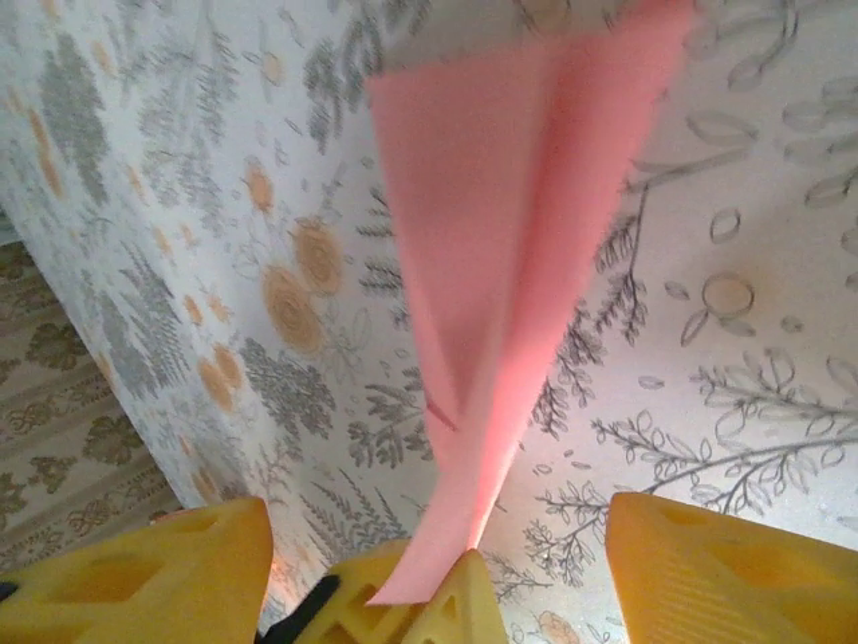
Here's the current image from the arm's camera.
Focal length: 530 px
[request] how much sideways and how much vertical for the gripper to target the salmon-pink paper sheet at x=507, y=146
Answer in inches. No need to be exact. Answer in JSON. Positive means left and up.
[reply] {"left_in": -1, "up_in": 2}
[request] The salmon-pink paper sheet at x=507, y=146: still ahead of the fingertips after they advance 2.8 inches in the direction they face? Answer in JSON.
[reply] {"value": false}
